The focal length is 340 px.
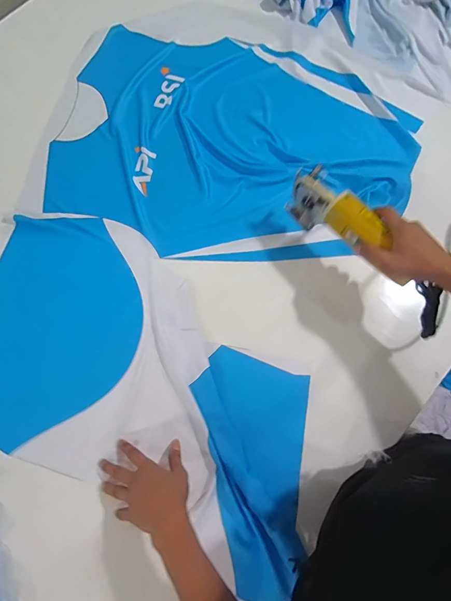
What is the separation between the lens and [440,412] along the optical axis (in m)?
1.350

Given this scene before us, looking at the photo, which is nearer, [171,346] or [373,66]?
[171,346]

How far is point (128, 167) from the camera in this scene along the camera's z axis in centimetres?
70.9

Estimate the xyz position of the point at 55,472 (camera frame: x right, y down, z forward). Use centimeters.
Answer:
(-27.7, 28.0, 55.8)

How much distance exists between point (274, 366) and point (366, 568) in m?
0.297

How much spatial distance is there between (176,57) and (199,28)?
9.7 centimetres

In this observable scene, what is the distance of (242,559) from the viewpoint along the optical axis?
52.2cm

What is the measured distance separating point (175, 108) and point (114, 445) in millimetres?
681

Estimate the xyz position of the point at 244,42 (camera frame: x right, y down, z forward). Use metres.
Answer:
(0.044, -0.604, 0.802)

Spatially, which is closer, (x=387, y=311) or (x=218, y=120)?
(x=387, y=311)

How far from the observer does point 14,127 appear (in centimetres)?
75.0

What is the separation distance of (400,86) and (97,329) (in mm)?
825

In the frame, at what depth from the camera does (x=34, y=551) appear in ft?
1.738

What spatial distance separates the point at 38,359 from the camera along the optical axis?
605 millimetres

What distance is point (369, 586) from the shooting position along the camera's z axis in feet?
1.432

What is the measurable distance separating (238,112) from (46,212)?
0.453 m

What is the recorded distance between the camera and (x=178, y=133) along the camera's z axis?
2.382ft

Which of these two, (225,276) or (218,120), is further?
(218,120)

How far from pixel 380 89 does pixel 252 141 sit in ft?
1.040

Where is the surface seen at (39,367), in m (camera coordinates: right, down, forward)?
(-0.327, 0.117, 0.603)

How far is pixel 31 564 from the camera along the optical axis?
52.6 cm
